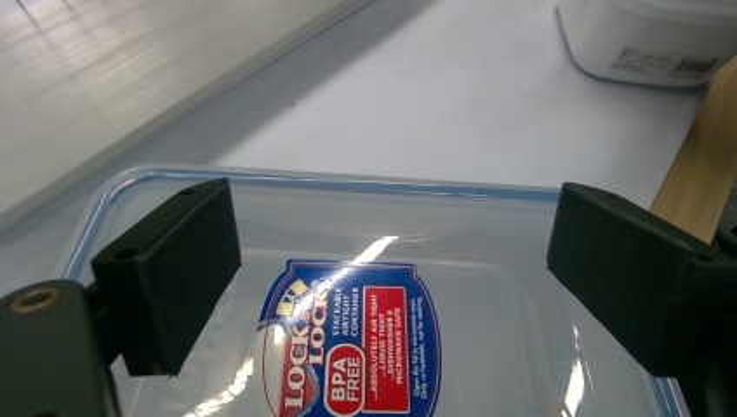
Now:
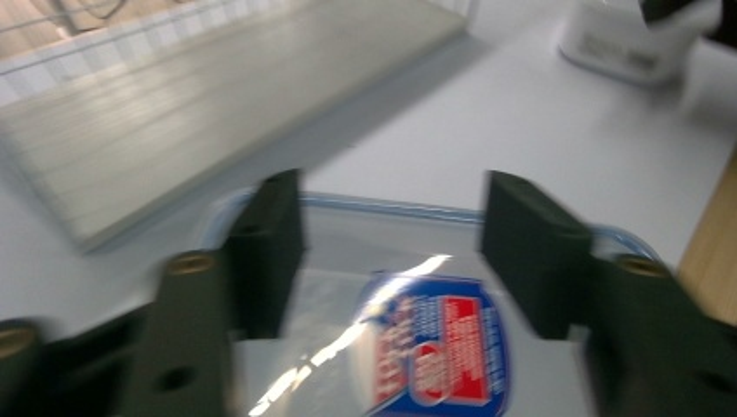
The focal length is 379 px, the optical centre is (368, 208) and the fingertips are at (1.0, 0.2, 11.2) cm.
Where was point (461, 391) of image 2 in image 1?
[383, 398]
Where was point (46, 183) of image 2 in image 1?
out of view
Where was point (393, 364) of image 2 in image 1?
[305, 371]
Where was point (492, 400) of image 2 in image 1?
[418, 407]
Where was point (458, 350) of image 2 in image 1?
[380, 350]
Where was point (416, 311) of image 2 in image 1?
[334, 307]
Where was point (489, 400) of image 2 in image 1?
[414, 407]
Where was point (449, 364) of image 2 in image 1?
[369, 367]
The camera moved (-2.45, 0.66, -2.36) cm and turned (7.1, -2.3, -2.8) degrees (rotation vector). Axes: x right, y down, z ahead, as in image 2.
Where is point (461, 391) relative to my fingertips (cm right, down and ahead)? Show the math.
In image 1: (383, 398)
Lens distortion: small
With the camera's turn undone = (383, 398) rotated by (-7.1, 2.3, 2.8) degrees = (389, 462)
Shift in x = 389 - 461 = -72 px
Pixels from centre = 389 - 368 = 21 px
Depth = (focal length * move right - pixels from centre * move ahead) / shift = (379 * (-2.45) - 21 * (-2.36)) / (-72) = (-928.55 - (-49.56)) / (-72) = -878.99 / (-72) = 12.2 cm
Right of the camera = (x - centre x) * depth / focal length = (461 - 368) * 12.2 / 379 = 3.0 cm
Down from the camera = (y - centre y) * depth / focal length = (391 - 208) * 12.2 / 379 = 5.9 cm
From the fingertips = (right, down, depth) - fingertips = (3.0, 5.9, 12.2) - (1.0, 0.2, 11.2) = (2.0, 5.7, 1.0) cm
Between the fingers? no
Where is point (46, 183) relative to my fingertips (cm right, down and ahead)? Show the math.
In image 1: out of view, so can't triangulate
Depth by eye: about 23.1 cm
Right of the camera: about -19.9 cm
Down from the camera: about -1.6 cm
From the fingertips = (right, down, depth) - fingertips = (-19.9, -1.6, 23.1) - (1.0, 0.2, 11.2) = (-20.9, -1.8, 11.9) cm
Between the fingers? no
